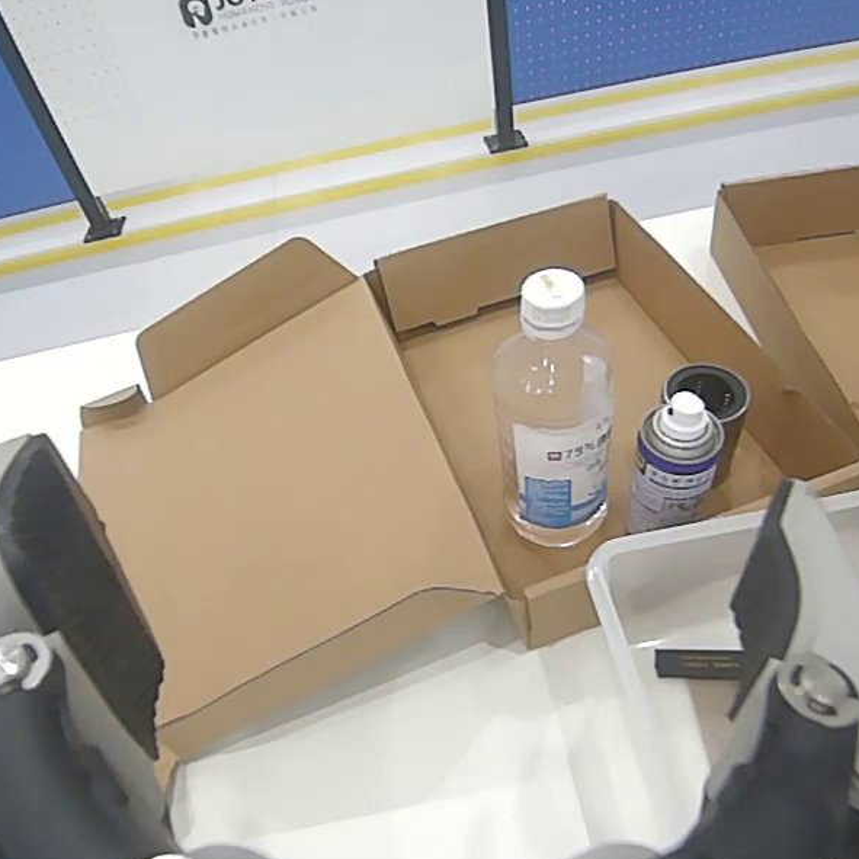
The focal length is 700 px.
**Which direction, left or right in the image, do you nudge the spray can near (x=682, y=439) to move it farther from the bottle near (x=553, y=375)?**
right

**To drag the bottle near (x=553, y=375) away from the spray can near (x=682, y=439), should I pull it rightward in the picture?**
no

